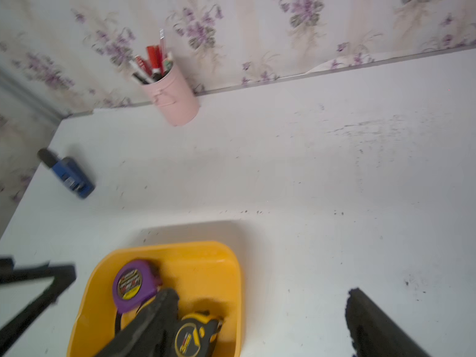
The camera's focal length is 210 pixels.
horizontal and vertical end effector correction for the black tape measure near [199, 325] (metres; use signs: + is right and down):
(-0.082, +0.205)
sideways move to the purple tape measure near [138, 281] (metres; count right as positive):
-0.195
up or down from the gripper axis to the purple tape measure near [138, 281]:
down
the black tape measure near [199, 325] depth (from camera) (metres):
0.285
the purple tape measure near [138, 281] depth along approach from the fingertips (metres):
0.167
